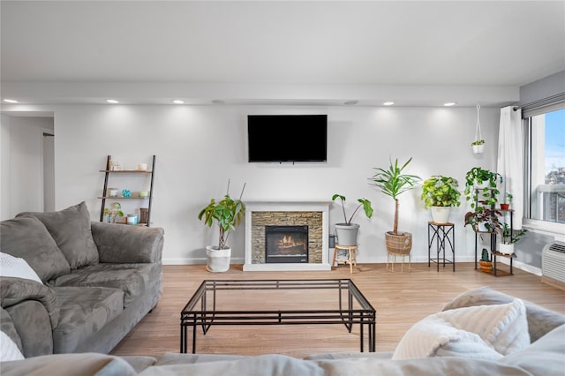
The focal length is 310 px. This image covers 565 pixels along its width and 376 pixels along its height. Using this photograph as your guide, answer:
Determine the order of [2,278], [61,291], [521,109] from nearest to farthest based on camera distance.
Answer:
[2,278]
[61,291]
[521,109]

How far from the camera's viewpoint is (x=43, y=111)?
4.64 meters

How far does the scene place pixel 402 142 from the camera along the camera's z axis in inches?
185

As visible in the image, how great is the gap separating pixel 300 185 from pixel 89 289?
3117 mm

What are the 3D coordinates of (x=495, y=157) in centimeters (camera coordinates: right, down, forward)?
(330, -47, 473)

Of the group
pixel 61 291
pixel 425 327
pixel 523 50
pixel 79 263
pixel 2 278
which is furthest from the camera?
pixel 523 50

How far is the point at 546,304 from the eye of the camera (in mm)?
3066

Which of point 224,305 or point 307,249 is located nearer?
point 224,305

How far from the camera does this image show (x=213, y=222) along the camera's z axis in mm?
4617

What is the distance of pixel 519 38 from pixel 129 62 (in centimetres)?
403

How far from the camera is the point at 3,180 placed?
5168 millimetres

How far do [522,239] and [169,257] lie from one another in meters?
5.11

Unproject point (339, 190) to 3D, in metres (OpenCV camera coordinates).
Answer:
(0.87, 0.03, 4.66)

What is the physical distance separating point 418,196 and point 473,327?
162 inches

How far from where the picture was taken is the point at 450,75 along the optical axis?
3914 mm

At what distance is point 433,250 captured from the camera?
15.5 ft

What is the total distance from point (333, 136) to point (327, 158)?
1.13 ft

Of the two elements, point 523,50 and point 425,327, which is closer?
point 425,327

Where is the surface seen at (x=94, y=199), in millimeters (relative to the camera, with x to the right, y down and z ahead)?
(-2824, 166, 4609)

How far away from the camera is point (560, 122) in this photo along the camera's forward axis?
3.94 metres

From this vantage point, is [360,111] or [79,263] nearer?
[79,263]

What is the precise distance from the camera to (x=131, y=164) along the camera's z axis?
15.1 feet

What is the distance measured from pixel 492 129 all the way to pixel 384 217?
215 centimetres
